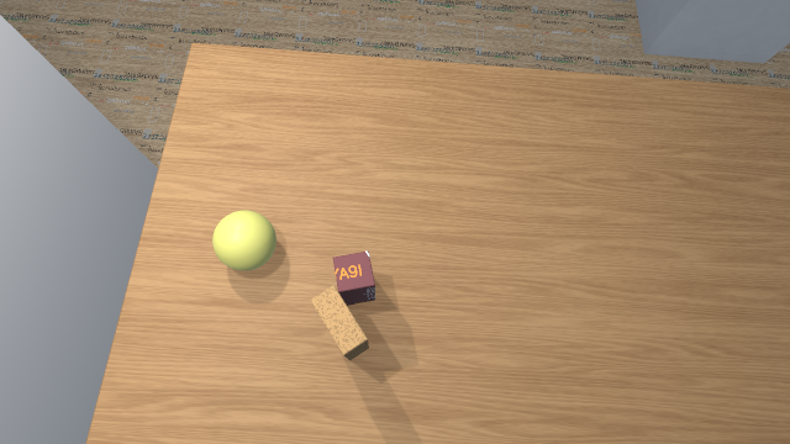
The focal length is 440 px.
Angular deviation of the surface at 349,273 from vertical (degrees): 90
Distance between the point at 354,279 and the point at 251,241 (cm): 12.0
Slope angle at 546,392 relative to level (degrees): 0
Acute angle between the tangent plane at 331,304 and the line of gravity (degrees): 90
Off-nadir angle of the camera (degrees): 20
